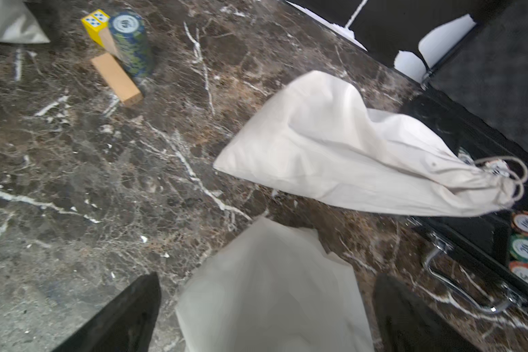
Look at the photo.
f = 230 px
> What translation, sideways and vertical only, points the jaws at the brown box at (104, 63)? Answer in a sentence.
For a straight-on approach to the brown box at (104, 63), shift the end effector 0.213 meters to the left and 0.053 meters up.
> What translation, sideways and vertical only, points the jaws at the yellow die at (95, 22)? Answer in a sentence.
For a straight-on approach to the yellow die at (95, 22), shift the end effector 0.227 meters to the left and 0.098 meters up.
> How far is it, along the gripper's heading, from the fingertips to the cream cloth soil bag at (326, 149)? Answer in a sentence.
The cream cloth soil bag at (326, 149) lies ahead of the gripper tips, along the gripper axis, by 0.147 meters.
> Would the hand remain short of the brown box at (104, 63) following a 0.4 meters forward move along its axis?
No.
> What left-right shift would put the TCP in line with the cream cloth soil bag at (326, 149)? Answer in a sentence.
The left/right displacement of the cream cloth soil bag at (326, 149) relative to the tool tip is 0.062 meters to the right.
